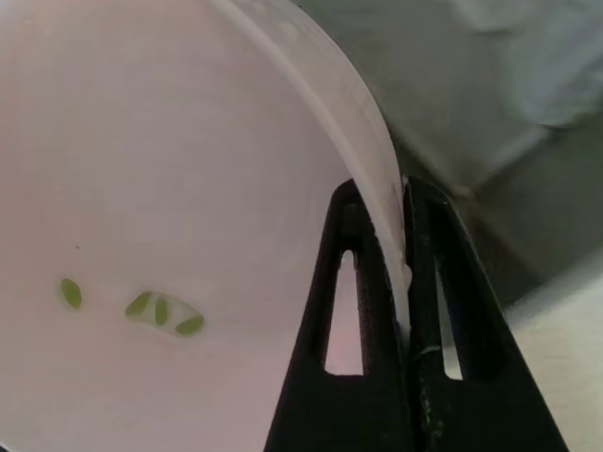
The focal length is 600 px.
**Is the spot at [468, 185] nearer to the point the photo was taken from than the nearly empty bowl seen at [43, 191]? Write 1 for yes and 0 for no.**
0

**Is the spot at [123, 232] nearer to the point the photo was taken from than the spot at [582, 22]? Write 1 for yes and 0 for no.**
1

**Is the spot at [557, 18] nearer to the point the photo was taken from than the spot at [126, 302]? Write 1 for yes and 0 for no.**
0

**Is the spot at [566, 55] nearer to the point the photo was taken from than the spot at [51, 242]? Write 1 for yes and 0 for no.**
0

**What's the distance between the nearly empty bowl seen at [43, 191] and the spot at [126, 302]? Report lengths in millimeters.**
47 mm

**Find the distance between the spot at [557, 18] and the spot at [51, 242]. Report lengths in millimeters.**
377 mm

**How distant is the spot at [566, 55] from the spot at [468, 185]? Report lengths in millimeters.**
128 mm

